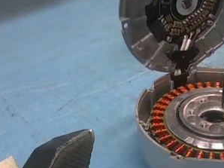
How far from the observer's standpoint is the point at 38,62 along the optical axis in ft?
1.050

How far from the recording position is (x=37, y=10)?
0.471 meters

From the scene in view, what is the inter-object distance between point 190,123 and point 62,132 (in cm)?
9.8

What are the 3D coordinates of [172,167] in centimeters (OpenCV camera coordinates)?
(3.1, 4.2, 14.6)

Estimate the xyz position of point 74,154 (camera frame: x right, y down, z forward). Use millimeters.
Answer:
(-11, 21, 90)

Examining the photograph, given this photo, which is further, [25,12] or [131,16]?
[25,12]

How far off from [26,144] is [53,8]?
0.297m

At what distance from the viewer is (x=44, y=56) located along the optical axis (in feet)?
1.089

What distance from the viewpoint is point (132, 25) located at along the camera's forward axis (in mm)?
170

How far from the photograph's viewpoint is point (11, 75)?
1.002 ft

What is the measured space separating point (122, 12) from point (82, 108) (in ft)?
0.323

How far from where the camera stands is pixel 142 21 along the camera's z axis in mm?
171

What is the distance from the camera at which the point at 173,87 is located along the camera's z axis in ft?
0.645

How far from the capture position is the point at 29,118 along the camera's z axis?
0.241 meters

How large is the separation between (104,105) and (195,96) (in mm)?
82

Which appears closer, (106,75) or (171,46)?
(171,46)

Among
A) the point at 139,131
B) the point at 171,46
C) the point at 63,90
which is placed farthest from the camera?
the point at 63,90
